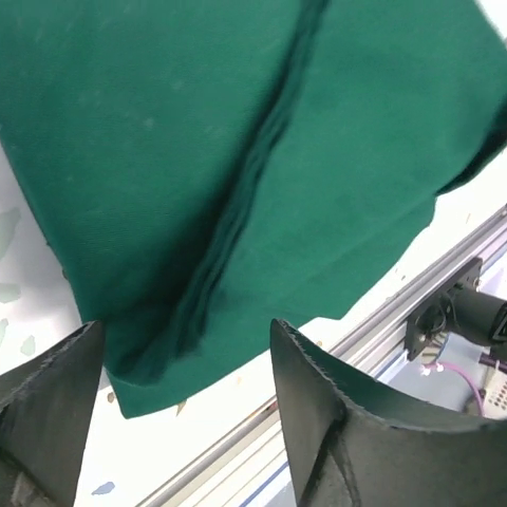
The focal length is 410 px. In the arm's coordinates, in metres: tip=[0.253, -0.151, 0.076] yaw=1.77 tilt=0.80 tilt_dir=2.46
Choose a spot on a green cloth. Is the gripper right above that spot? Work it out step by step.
Green cloth: at (130, 108)
Where the gripper would land: (165, 310)
Offset right in the image: about -0.008 m
Offset up in the image: about 0.073 m
Image right, in the arm's axes = (cos(yaw), sin(yaw)) = (cos(1.77), sin(1.77)) = (-0.198, 0.980)
Image up, in the arm's axes = (-sin(yaw), cos(yaw)) = (-0.980, -0.198)
Move = offset right * image right + offset up * image up = -0.008 * (-0.198, 0.980) + 0.073 * (-0.980, -0.198) = (-0.070, -0.022) m
Target = tip + move = (0.253, -0.151) + (-0.070, -0.022) = (0.183, -0.173) m
Distance to move = sqrt((-0.070)^2 + (-0.022)^2) = 0.073 m
Lined up (within 0.02 m)? 0.073 >= 0.02, so no
